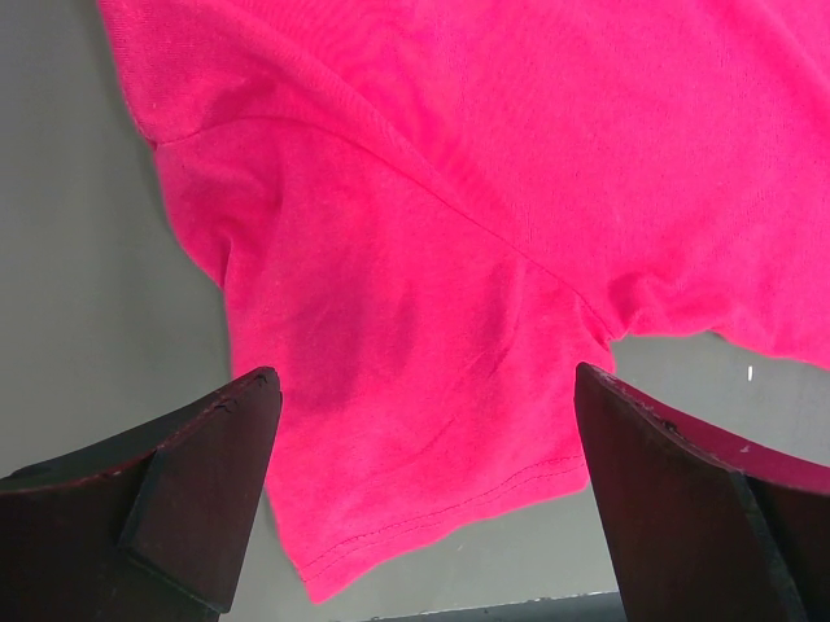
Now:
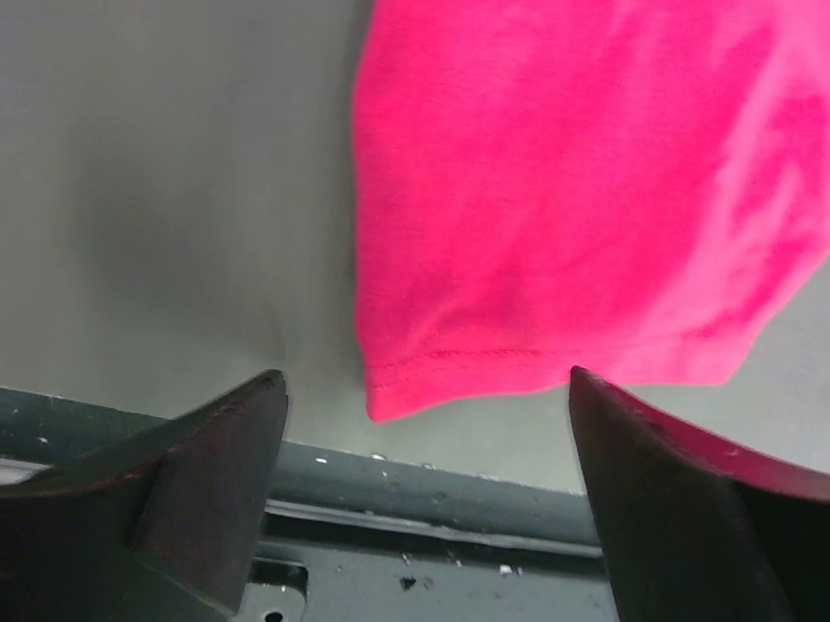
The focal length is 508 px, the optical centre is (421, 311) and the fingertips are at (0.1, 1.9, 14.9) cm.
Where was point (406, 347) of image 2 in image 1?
[322, 545]
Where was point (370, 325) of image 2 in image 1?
[290, 540]
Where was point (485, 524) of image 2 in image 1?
out of view
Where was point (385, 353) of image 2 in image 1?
[307, 554]
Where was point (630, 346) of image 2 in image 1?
[494, 489]
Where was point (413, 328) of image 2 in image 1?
[321, 530]
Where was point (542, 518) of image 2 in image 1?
out of view
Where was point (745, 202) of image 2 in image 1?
[539, 368]
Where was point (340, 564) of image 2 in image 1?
out of view
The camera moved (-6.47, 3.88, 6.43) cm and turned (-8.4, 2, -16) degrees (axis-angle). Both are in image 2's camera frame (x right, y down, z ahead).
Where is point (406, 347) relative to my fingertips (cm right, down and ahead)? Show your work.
Match in image 1: (322, 545)
Lens distortion: small
Corrected for the turn = (322, 545) rotated by (8.4, -2, 16) degrees = (261, 426)
Disparity in x = 261 - 406 = -145 px
Pixels from centre = 261 - 421 = -160 px
Depth = (focal length * move right - pixels from centre * move ahead) / disparity = (508 * (-6.47) - (-160) * 6.43) / (-145) = (-3286.76 - (-1028.8)) / (-145) = -2257.96 / (-145) = 15.6 cm
Right of the camera = (x - centre x) * depth / focal length = (406 - 421) * 15.6 / 508 = -0.5 cm
Down from the camera = (y - centre y) * depth / focal length = (347 - 311) * 15.6 / 508 = 1.1 cm
Offset = (right, down, depth) - fingertips = (-0.5, 1.1, 15.6) - (0.1, 1.9, 14.9) = (-0.6, -0.8, 0.7) cm
Would closing now pinch that exact spot? maybe
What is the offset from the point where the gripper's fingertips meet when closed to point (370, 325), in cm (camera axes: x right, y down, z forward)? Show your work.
Match in image 1: (290, 540)
Lens distortion: small
Corrected for the turn = (290, 540) rotated by (8.4, -2, 16) degrees = (232, 414)
Disparity in x = 232 - 370 = -138 px
Pixels from centre = 232 - 421 = -189 px
Depth = (focal length * move right - pixels from centre * move ahead) / disparity = (508 * (-6.47) - (-189) * 6.43) / (-138) = (-3286.76 - (-1215.27)) / (-138) = -2071.49 / (-138) = 15.0 cm
Right of the camera = (x - centre x) * depth / focal length = (370 - 421) * 15.0 / 508 = -1.5 cm
Down from the camera = (y - centre y) * depth / focal length = (325 - 311) * 15.0 / 508 = 0.4 cm
Offset = (right, down, depth) - fingertips = (-1.5, 0.4, 15.0) - (0.1, 1.9, 14.9) = (-1.6, -1.5, 0.1) cm
Would closing now pinch that exact spot? maybe
